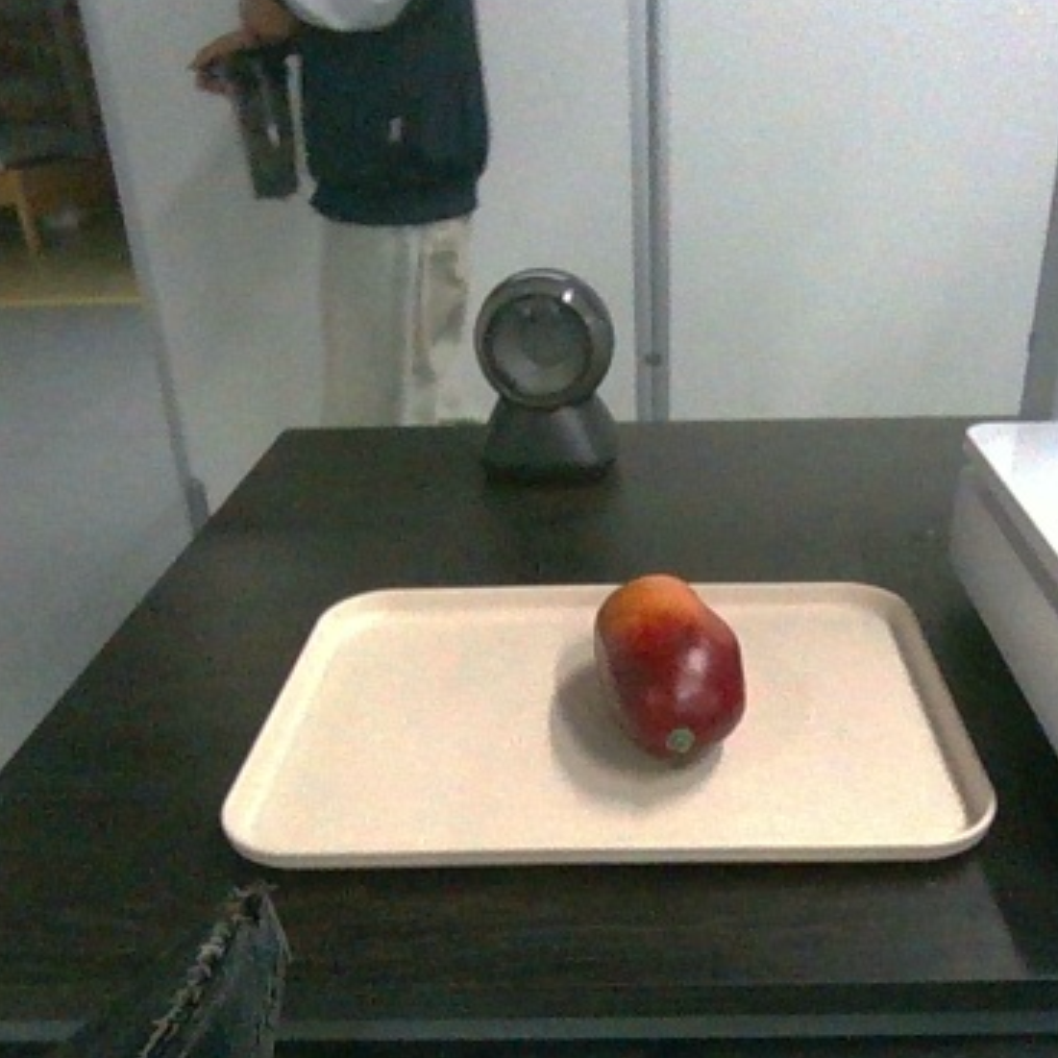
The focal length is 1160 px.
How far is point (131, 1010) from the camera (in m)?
0.083
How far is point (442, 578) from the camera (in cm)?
66.8
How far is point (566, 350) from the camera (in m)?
0.770
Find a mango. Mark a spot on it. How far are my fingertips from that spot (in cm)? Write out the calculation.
Where the fingertips would meet: at (749, 940), depth ~ 10.0 cm
Mango: at (670, 664), depth ~ 47.4 cm
Ahead = object depth - fingertip depth = 47.4 - 10.0 = 37.4 cm
Right of the fingertips ~ 0.0 cm
Down from the fingertips ~ -2.9 cm
Distance = sqrt(ahead**2 + right**2 + down**2) = sqrt(37.4**2 + 0.0**2 + (-2.9)**2) = 37.5 cm
